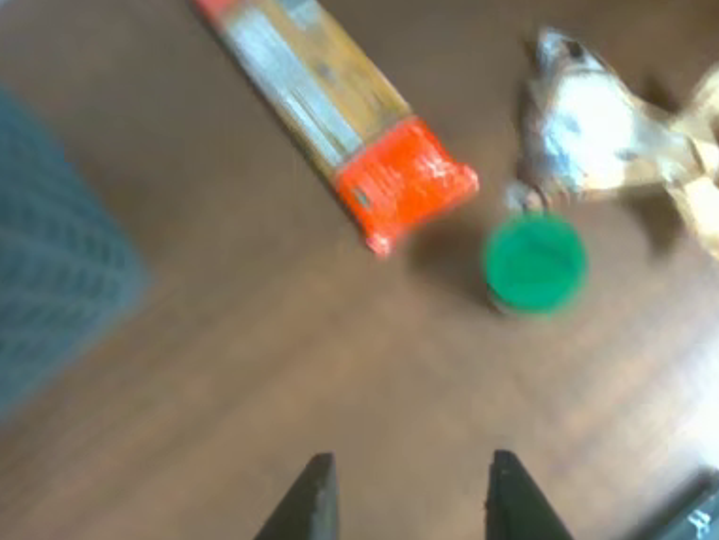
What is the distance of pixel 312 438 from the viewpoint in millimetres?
483

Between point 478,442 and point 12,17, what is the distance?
58.7cm

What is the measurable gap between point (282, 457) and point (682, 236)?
35.4 cm

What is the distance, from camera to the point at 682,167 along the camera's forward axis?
39.7cm

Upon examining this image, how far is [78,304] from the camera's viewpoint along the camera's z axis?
0.487m

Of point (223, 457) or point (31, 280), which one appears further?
point (223, 457)

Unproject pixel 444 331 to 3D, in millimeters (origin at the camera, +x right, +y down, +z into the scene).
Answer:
(68, 48, 475)

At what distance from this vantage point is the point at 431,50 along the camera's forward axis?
1.703 ft

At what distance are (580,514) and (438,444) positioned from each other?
11.3 centimetres

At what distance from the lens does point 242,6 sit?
1.744ft

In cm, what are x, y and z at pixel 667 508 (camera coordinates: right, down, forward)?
(22.1, 17.1, 41.9)

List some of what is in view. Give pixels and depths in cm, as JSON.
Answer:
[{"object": "crinkled snack bag", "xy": [652, 129], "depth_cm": 42.4}, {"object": "orange pasta packet", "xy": [327, 89], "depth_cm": 50.1}, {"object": "green-lidded jar", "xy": [535, 265], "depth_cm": 38.8}]

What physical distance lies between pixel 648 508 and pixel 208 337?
1.186ft

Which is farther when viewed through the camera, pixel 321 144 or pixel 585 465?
pixel 321 144

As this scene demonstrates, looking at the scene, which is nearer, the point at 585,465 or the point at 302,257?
the point at 585,465

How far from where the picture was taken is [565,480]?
1.436ft

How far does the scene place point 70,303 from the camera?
474mm

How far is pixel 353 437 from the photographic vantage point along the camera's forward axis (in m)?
0.476
